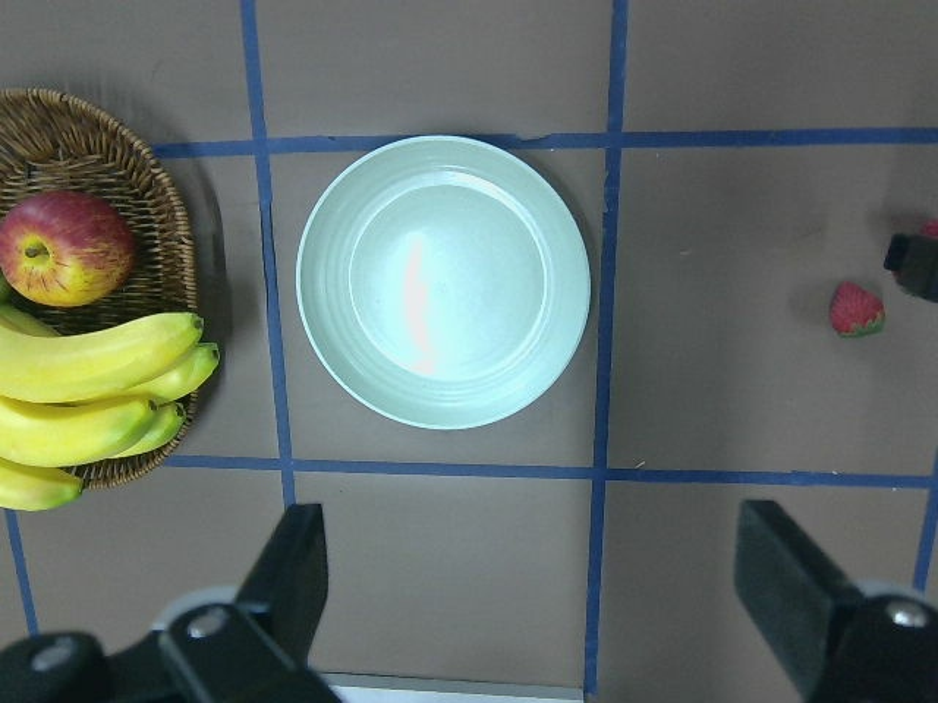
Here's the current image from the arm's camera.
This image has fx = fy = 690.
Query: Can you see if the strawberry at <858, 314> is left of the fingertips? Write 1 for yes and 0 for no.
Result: 0
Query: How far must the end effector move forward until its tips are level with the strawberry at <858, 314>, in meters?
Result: The strawberry at <858, 314> is 0.289 meters ahead.
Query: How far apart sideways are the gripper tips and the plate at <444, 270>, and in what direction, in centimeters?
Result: Something like 4.4 centimeters to the left.
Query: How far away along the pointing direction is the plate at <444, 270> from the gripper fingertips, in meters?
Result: Still 0.327 meters.
